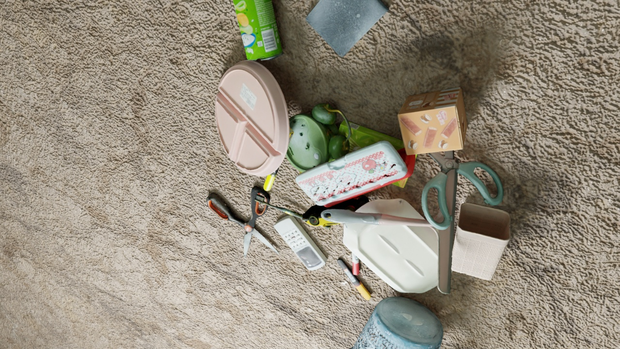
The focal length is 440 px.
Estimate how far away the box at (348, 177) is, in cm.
81.4
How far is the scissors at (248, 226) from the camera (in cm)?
108.5
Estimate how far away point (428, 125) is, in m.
0.717
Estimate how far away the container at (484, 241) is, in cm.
84.0
